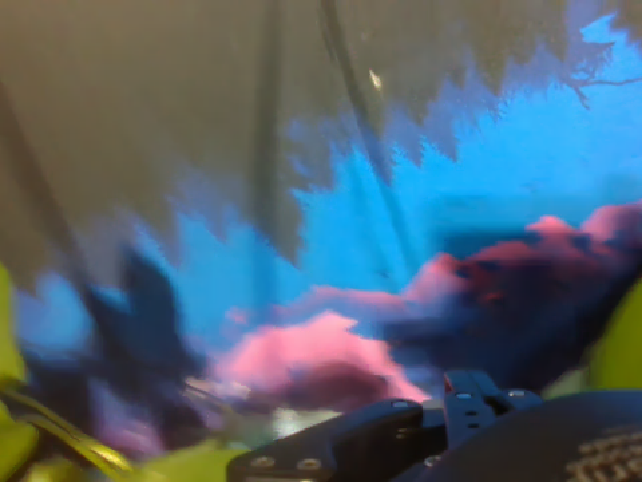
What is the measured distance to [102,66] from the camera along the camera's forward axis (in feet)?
1.37

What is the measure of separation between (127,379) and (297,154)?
0.21 m

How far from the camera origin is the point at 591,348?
416mm

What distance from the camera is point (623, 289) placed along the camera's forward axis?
40.7 centimetres

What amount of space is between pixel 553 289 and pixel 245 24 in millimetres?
274

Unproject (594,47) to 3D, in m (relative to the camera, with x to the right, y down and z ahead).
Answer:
(0.178, -0.126, 0.384)

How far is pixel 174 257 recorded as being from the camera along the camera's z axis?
44.0 cm

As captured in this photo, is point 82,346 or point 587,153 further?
point 82,346

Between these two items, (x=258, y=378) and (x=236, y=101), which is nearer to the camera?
(x=236, y=101)

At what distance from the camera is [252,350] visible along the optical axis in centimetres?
44.5

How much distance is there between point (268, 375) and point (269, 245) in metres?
0.10

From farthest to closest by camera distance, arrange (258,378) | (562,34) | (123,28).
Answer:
(258,378) → (123,28) → (562,34)

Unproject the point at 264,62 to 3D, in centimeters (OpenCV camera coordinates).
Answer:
(-3.7, -11.8, 40.5)

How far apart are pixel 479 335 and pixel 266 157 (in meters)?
0.19

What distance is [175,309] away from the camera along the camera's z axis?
1.466ft

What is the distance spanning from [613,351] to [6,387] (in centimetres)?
34.8

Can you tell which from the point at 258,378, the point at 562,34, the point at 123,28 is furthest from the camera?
the point at 258,378

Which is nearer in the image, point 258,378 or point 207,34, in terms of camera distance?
point 207,34

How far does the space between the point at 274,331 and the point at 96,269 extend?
0.441ft

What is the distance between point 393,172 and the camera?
1.346 ft

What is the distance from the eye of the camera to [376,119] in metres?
0.41

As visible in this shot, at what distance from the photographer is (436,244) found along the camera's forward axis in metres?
0.42

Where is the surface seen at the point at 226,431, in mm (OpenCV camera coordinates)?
(-70, 142, 458)
